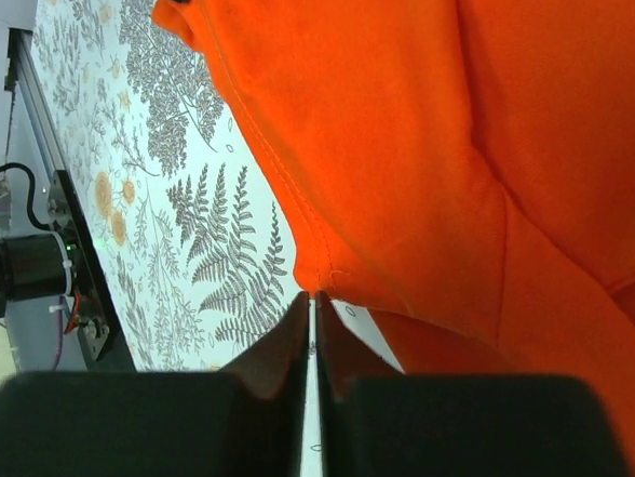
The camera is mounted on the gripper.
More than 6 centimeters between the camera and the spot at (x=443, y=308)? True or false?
true
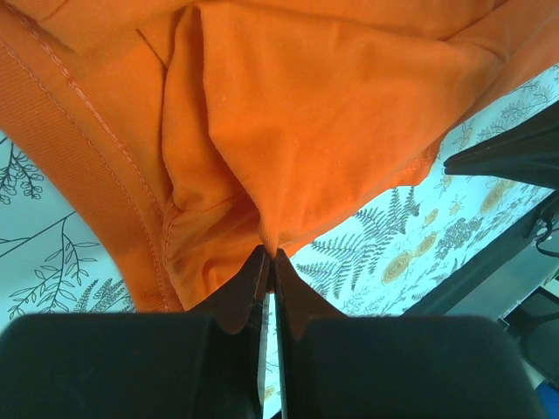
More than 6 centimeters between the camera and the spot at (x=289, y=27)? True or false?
true
